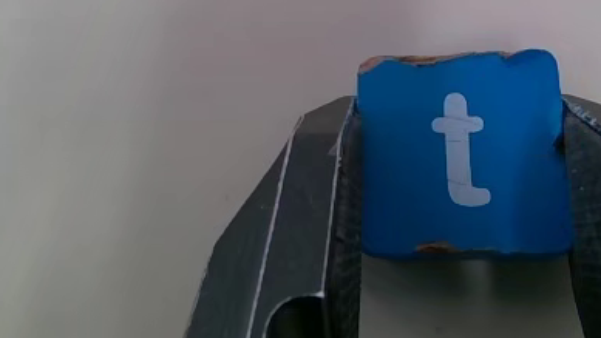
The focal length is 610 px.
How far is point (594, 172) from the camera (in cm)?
8.0
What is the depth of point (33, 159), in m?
0.107
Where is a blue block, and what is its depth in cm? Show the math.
Location: (465, 176)
Edges: (460, 56), (468, 255)
Apparent size = √((468 − 460)² + (255 − 56)²) = 199 px
Real size ≈ 3.1 cm
Distance from the camera = focal length × real size ÷ apparent size = 610 × 3.1 ÷ 199 = 9.5 cm
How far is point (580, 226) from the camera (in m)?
0.085
